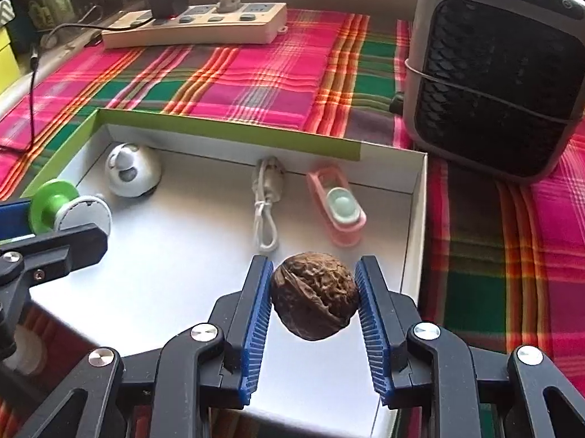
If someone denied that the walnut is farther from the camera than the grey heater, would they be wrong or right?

right

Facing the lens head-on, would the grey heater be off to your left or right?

left

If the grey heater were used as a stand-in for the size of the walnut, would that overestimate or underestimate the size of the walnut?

overestimate

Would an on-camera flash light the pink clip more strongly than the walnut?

no

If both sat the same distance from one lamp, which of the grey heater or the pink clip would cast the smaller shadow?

the pink clip

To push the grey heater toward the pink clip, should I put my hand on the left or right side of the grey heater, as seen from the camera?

right

